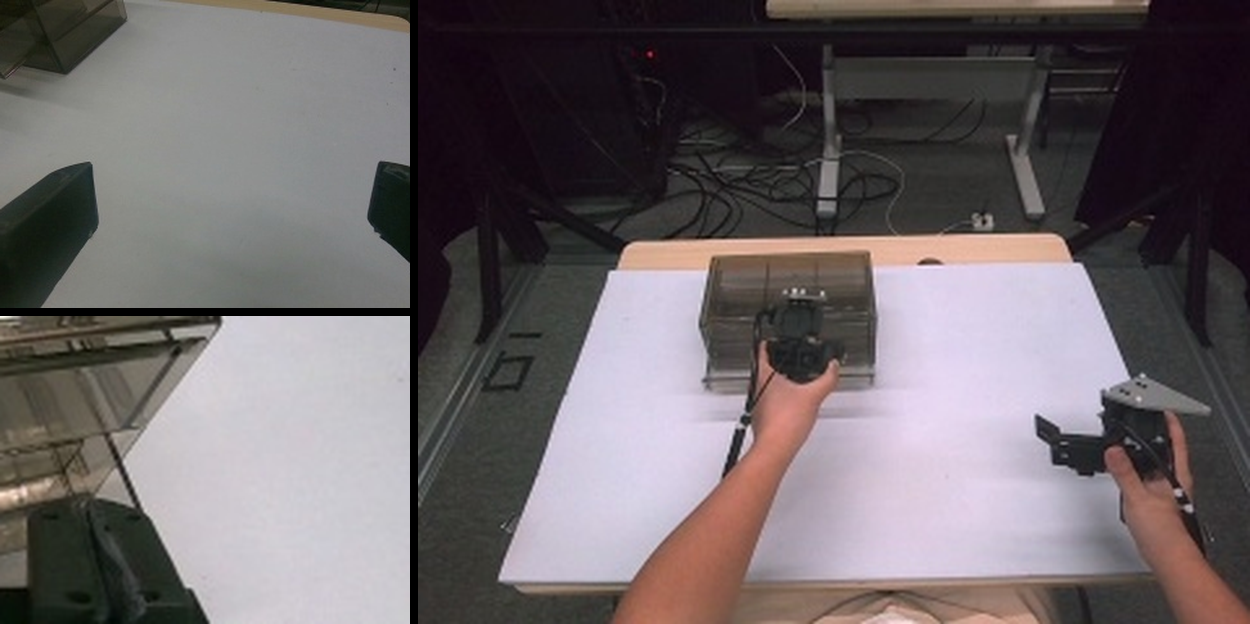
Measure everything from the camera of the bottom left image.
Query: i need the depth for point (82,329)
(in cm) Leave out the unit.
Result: 12.0
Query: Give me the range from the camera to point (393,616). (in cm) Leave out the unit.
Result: 26.4
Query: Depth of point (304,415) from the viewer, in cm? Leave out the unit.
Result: 29.7
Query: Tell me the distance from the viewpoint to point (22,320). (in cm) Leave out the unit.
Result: 11.5
